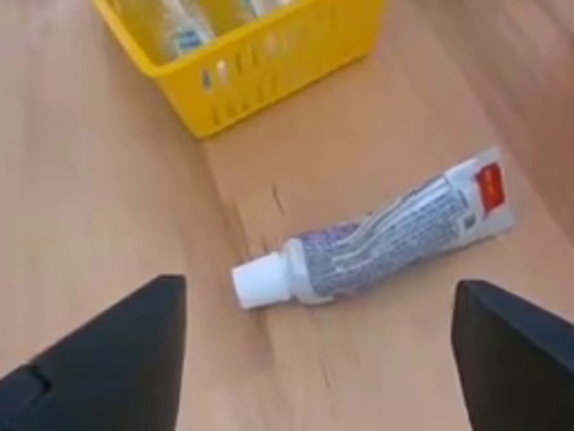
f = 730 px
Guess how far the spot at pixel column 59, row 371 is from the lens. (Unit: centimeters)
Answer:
It's roughly 7.3 cm from the lens.
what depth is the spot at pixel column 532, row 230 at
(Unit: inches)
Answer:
About 10.4 in from the camera.
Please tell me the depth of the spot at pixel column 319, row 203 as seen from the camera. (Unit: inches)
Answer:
Its depth is about 11.1 in.
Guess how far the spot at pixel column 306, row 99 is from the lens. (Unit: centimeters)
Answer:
It's 31.4 cm away.
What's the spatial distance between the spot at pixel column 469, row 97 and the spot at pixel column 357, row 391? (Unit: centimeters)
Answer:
Close to 13.4 cm.
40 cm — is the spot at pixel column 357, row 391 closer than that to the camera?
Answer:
Yes.
